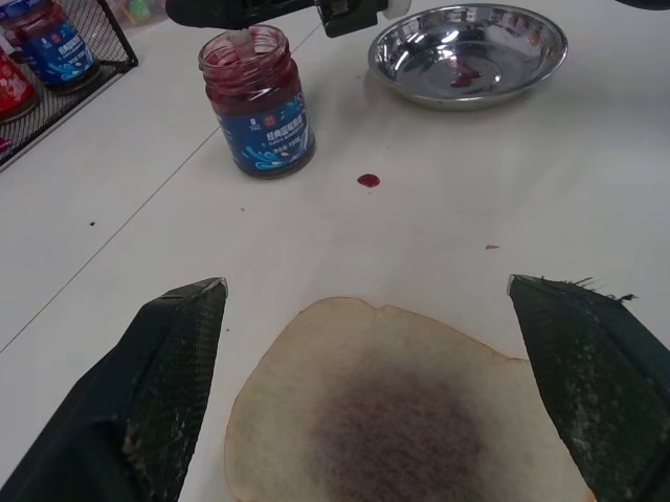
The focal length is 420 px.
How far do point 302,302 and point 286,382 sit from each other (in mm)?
48

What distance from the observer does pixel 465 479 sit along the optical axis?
14.4 centimetres

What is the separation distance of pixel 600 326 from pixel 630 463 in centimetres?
2.1

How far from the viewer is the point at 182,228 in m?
0.266

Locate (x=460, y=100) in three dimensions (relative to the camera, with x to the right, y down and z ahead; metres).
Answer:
(0.085, -0.105, 0.274)

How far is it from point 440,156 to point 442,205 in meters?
0.044

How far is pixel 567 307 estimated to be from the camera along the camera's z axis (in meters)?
0.078

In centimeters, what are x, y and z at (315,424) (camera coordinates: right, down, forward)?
(-0.7, 6.6, 16.5)

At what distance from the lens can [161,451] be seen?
2.57 inches

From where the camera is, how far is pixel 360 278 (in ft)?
0.715

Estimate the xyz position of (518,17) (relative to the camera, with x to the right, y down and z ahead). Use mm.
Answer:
(145, -187, 315)

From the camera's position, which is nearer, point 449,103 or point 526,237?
point 526,237

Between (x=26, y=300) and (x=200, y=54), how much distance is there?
0.593ft

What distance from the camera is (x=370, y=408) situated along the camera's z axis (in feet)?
0.542

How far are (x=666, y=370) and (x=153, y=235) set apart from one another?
0.266 metres

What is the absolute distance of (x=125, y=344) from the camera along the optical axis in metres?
0.067

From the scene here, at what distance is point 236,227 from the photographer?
258 millimetres

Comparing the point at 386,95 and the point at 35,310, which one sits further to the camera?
the point at 386,95

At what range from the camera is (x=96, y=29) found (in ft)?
1.390

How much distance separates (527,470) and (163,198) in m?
0.263

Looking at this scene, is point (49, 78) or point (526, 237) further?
point (49, 78)

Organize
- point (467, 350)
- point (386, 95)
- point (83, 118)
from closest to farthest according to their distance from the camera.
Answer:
1. point (467, 350)
2. point (386, 95)
3. point (83, 118)

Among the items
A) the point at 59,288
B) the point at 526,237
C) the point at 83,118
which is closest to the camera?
the point at 526,237
